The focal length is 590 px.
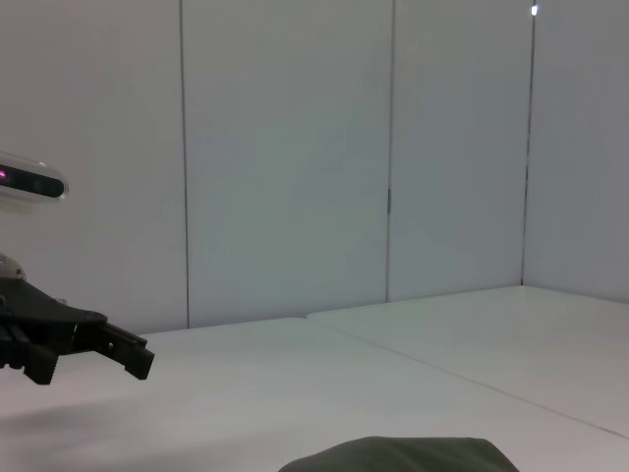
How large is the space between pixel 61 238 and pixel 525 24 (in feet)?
3.21

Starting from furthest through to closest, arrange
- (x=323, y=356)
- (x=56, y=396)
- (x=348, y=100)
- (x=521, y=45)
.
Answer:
(x=521, y=45)
(x=348, y=100)
(x=323, y=356)
(x=56, y=396)

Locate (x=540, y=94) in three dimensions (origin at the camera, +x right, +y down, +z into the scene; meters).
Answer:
(0.469, -0.305, 1.283)

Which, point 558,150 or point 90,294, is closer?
point 90,294

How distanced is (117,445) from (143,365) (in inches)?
4.08

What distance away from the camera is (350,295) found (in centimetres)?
108.3

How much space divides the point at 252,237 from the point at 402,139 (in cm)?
34.7

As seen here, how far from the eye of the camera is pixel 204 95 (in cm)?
89.9

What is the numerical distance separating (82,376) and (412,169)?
681 millimetres

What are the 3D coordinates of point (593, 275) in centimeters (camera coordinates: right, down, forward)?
(55.5, 7.8, 122.4)

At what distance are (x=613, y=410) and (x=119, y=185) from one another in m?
0.68

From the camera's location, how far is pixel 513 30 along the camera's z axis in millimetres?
1214

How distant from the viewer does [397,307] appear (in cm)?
110.9

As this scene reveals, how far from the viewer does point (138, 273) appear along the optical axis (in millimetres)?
879

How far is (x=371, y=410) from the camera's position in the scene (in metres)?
0.61

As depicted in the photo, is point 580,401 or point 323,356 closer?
point 580,401

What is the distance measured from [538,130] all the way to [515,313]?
0.44 meters

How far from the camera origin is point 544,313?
3.548 feet

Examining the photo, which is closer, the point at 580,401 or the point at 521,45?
the point at 580,401

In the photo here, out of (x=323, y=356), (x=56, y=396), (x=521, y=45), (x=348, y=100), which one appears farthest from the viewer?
(x=521, y=45)

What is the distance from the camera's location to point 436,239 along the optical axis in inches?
46.28

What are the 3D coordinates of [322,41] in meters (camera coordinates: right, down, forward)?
(0.004, -0.325, 0.991)

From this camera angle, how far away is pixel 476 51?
1169 millimetres
